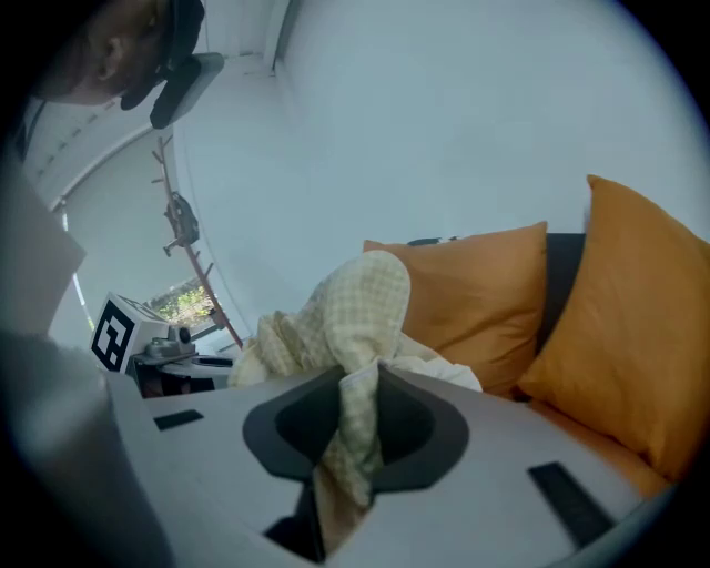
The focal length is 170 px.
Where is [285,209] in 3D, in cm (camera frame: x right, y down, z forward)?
(-49.8, -53.0, 107.6)

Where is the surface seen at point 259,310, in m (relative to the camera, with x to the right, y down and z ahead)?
(-0.748, 0.199, 1.180)

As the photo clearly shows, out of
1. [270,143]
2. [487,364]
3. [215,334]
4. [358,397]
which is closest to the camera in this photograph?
[358,397]

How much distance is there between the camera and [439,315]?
1.073 ft

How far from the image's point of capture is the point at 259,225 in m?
1.05

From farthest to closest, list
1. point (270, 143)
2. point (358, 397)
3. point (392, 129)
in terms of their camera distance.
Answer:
point (270, 143)
point (392, 129)
point (358, 397)

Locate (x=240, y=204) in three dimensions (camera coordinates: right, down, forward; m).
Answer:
(-0.815, -0.559, 0.977)

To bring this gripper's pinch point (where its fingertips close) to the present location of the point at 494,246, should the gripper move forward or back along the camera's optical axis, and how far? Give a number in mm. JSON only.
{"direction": "forward", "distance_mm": 167}

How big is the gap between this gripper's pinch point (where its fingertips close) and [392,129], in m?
0.77

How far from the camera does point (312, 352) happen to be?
10.3 centimetres

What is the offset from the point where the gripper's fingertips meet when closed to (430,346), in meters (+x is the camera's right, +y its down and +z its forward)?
(0.167, 0.081, 0.225)

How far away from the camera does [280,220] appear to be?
1.09 meters

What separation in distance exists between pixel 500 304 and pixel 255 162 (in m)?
1.48

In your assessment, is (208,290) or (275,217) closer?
(208,290)

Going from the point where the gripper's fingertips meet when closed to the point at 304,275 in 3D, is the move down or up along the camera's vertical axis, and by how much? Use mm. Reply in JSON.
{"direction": "up", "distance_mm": 118}

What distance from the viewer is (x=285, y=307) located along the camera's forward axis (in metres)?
1.24

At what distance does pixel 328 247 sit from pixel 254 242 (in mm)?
543

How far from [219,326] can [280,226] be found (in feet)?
3.51

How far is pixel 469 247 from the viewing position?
306 millimetres

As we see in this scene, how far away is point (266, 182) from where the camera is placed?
3.224 ft

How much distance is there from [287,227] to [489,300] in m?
1.21

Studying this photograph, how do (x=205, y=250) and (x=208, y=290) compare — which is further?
(x=205, y=250)

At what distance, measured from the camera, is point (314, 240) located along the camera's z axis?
3.885 feet

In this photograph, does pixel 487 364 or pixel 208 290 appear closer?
pixel 487 364

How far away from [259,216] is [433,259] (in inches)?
46.05

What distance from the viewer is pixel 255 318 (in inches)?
46.49

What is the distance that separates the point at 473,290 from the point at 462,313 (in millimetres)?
50
